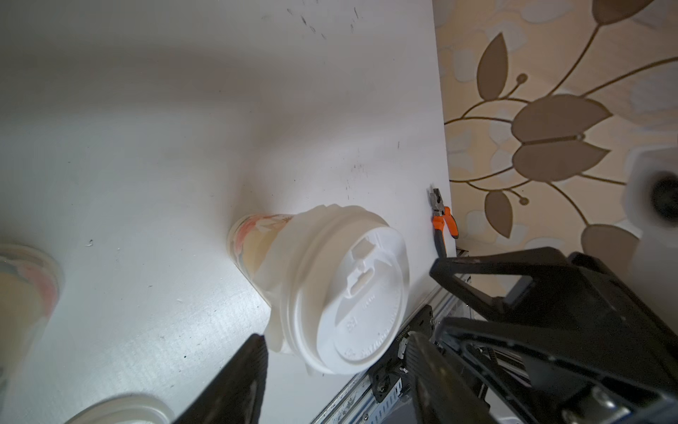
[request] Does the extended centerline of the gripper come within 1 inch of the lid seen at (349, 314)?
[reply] Yes
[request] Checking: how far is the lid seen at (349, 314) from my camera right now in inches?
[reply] 4.8
